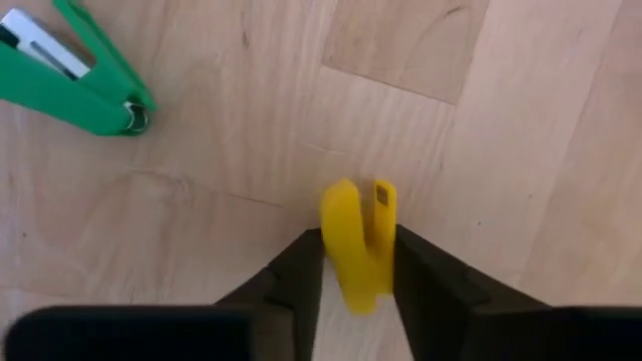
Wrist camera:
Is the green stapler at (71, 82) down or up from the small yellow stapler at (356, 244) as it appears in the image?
Up.
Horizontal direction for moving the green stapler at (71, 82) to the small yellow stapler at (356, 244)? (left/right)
Right.
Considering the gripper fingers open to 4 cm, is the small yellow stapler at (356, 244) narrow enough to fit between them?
Yep.
